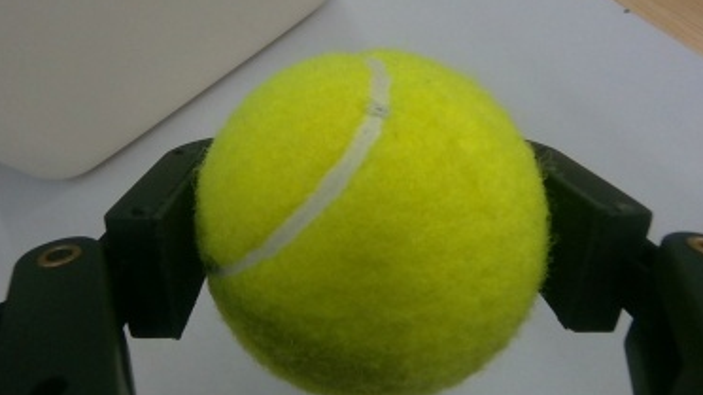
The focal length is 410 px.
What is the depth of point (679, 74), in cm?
24.9
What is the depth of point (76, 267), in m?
0.067
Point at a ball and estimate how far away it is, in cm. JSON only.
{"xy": [371, 210], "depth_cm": 6.2}
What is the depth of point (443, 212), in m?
0.063
